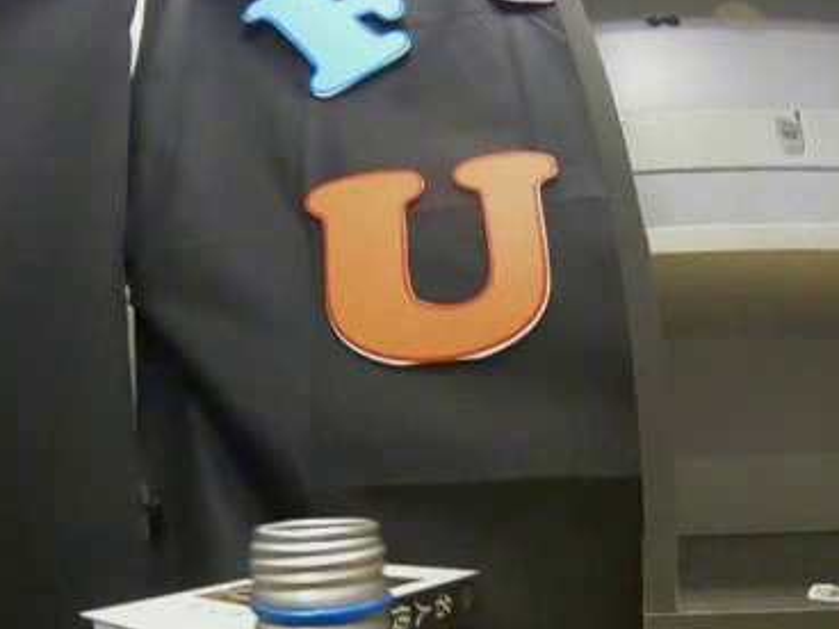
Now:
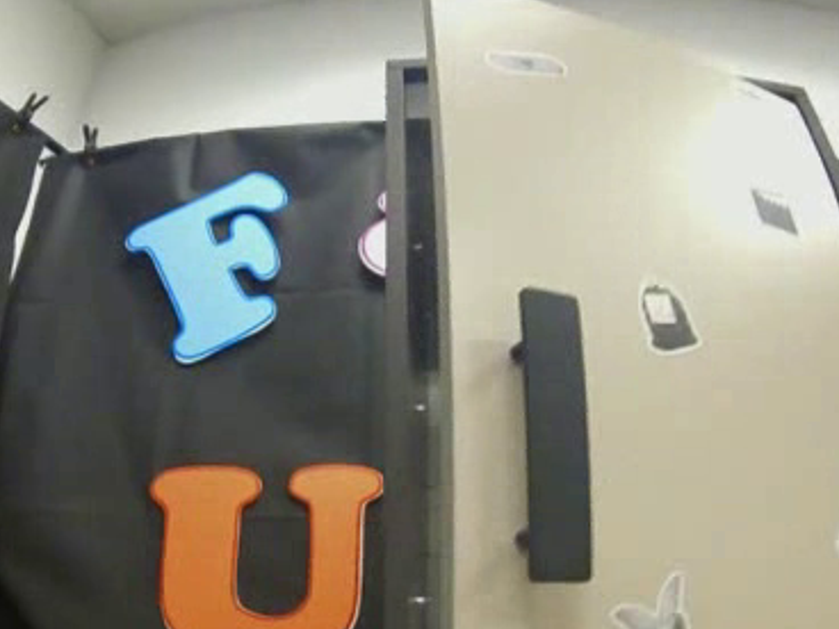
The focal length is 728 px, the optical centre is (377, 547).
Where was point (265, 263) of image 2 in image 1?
[390, 6]
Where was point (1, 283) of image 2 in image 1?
[121, 69]
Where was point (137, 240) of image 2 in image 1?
[255, 12]
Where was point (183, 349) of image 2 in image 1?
[320, 85]
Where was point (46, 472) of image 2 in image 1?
[192, 217]
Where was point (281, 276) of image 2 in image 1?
[409, 15]
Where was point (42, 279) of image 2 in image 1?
[163, 61]
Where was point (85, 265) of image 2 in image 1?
[205, 43]
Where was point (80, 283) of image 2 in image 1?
[203, 58]
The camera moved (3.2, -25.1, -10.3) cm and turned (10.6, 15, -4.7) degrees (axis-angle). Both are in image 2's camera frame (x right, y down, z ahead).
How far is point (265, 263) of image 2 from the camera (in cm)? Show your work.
In image 1: (390, 6)
Lens distortion: too large to triangulate
Estimated depth ≈ 103.2 cm
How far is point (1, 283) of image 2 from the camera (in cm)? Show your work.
In image 1: (121, 69)
Lens distortion: too large to triangulate
Estimated depth ≈ 94.1 cm
